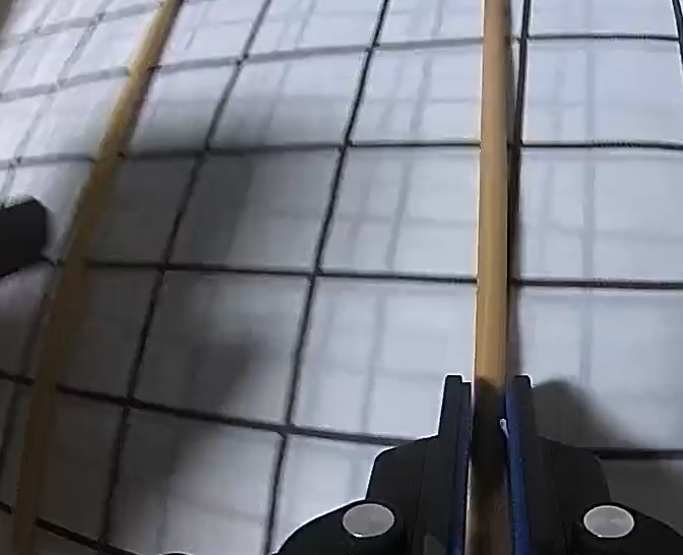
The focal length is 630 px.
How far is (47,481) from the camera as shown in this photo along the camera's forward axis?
15.7 centimetres

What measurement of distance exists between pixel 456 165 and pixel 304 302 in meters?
0.052

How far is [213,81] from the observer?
202 mm

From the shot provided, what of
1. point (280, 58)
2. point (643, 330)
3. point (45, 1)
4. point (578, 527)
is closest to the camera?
point (578, 527)

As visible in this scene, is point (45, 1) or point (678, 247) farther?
point (45, 1)

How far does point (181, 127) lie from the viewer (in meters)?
0.197

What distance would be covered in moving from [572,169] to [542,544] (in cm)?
10.1

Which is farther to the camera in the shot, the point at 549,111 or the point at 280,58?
the point at 280,58

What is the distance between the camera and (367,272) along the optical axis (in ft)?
0.500

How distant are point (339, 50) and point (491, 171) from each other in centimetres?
7.3

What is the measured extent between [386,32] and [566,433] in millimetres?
134

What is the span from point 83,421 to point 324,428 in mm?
72

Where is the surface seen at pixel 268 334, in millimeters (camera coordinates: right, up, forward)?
(-18, -14, 154)

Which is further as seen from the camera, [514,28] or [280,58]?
[280,58]

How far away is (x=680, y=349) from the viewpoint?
0.390ft

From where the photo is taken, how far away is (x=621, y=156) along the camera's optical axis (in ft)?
0.470

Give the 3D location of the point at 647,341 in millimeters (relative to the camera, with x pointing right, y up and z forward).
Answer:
(65, -14, 122)

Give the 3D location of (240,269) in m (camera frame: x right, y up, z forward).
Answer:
(-0.027, 0.002, 0.165)

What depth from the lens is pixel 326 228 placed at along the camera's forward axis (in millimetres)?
162

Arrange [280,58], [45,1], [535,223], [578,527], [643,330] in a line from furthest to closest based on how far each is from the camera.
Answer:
[45,1] → [280,58] → [535,223] → [643,330] → [578,527]

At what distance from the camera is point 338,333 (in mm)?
148

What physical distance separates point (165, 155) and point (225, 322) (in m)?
0.066

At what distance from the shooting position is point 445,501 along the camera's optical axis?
0.083 meters
